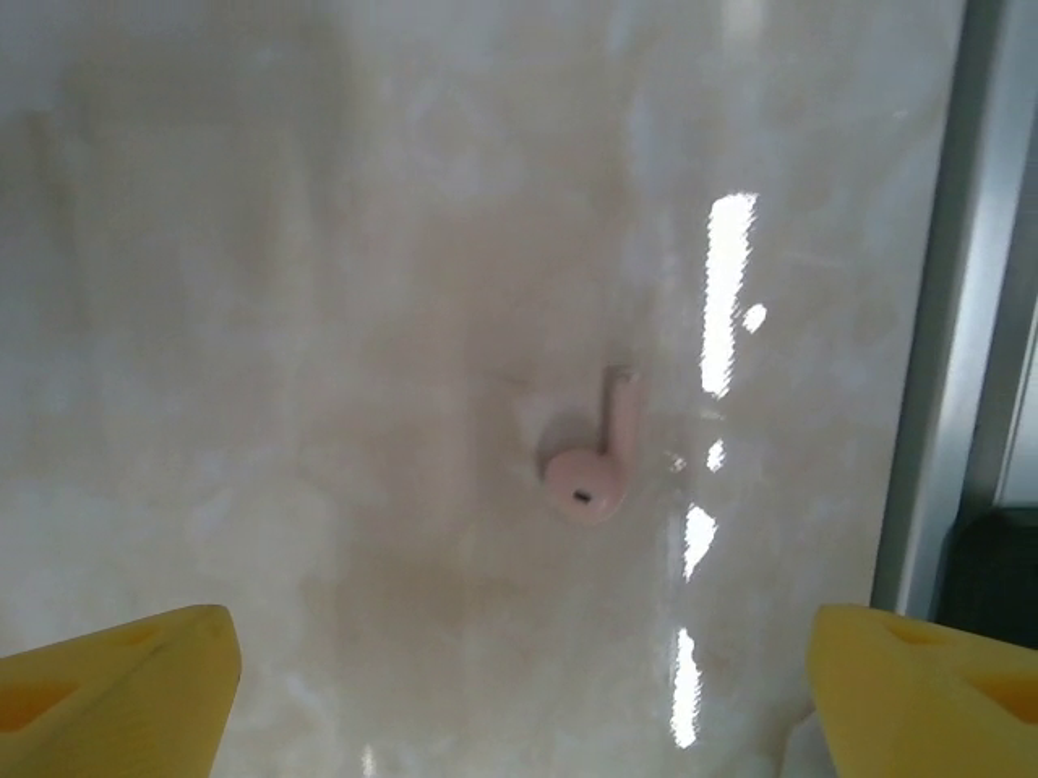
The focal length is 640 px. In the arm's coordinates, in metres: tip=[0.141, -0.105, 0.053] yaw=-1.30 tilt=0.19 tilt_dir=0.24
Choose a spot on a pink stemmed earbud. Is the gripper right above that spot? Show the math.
Pink stemmed earbud: at (589, 470)
Spot straight below the gripper: (519, 501)
Gap right in the image ≈ 0.014 m
Gap up in the image ≈ 0.010 m
Image right, in the arm's axes = (cos(yaw), sin(yaw)) = (cos(-1.30), sin(-1.30)) = (0.267, -0.964)
Image up, in the arm's axes = (-sin(yaw), cos(yaw)) = (0.964, 0.267)
Move = gap right * image right + gap up * image up = 0.014 * (0.267, -0.964) + 0.010 * (0.964, 0.267) = (0.013, -0.011) m
Goal = tip + move = (0.141, -0.105) + (0.013, -0.011) = (0.154, -0.116) m
Length of the move = sqrt(0.013^2 + (-0.011)^2) = 0.017 m
Lined up (within 0.02 m)? 0.017 < 0.02, so yes
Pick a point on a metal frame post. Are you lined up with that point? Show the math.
Metal frame post: at (941, 290)
Spot straight below the gripper: (519, 501)
Gap right in the image ≈ 0.087 m
Gap up in the image ≈ 0.047 m
Image right, in the arm's axes = (cos(yaw), sin(yaw)) = (cos(-1.30), sin(-1.30)) = (0.267, -0.964)
Image up, in the arm's axes = (-sin(yaw), cos(yaw)) = (0.964, 0.267)
Move = gap right * image right + gap up * image up = 0.087 * (0.267, -0.964) + 0.047 * (0.964, 0.267) = (0.069, -0.071) m
Goal = tip + move = (0.141, -0.105) + (0.069, -0.071) = (0.210, -0.176) m
Length of the move = sqrt(0.069^2 + (-0.071)^2) = 0.099 m
Lined up (within 0.02 m)? 0.099 >= 0.02, so no
